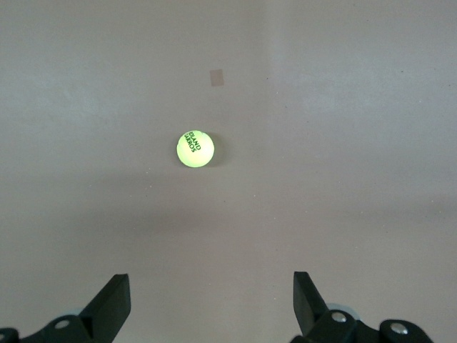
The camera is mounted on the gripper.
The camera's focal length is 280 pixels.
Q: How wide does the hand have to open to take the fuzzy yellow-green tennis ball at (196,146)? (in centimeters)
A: Somewhere near 6.5 cm.
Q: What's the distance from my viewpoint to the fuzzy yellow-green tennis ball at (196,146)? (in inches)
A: It's about 19.1 in away.
